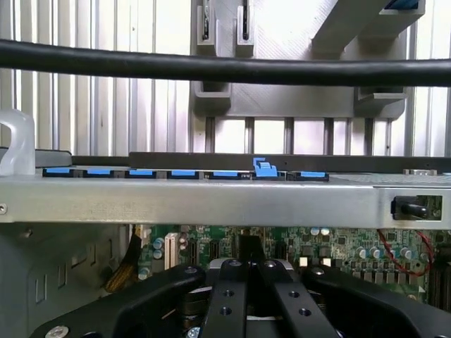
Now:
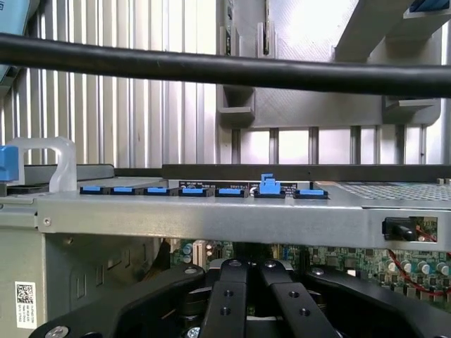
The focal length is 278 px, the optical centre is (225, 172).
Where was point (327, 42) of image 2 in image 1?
[304, 33]
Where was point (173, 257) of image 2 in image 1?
[142, 253]
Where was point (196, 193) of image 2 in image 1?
[187, 176]
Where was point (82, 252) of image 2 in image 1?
[43, 247]
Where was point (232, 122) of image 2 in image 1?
[207, 108]
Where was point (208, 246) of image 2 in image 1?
[182, 240]
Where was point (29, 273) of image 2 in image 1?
out of view
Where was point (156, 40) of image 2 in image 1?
[123, 19]
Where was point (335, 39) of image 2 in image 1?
[312, 30]
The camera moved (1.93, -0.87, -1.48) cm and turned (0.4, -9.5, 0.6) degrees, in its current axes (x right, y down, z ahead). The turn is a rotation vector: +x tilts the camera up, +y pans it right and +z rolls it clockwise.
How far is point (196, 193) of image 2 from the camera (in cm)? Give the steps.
Match in image 1: (187, 176)
Lens distortion: small
With the camera's turn undone = (187, 176) rotated by (-0.4, 9.5, -0.6) degrees = (233, 178)
Parallax in x = 233 - 196 = 37 px
Pixels from centre = 233 - 225 = 8 px
Depth = (focal length * move right - pixels from centre * move ahead) / parallax = (278 * 1.93 - 8 * (-1.48)) / 37 = (536.54 - (-11.84)) / 37 = 548.38 / 37 = 14.8 cm
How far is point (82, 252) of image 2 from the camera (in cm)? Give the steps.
Match in image 1: (43, 247)
Lens distortion: small
With the camera's turn undone = (43, 247) rotated by (-0.4, 9.5, -0.6) degrees = (103, 244)
Parallax in x = 103 - 82 = 21 px
Pixels from centre = 103 - 225 = -122 px
Depth = (focal length * move right - pixels from centre * move ahead) / parallax = (278 * 1.93 - (-122) * (-1.48)) / 21 = (536.54 - 180.56) / 21 = 355.98 / 21 = 17.0 cm
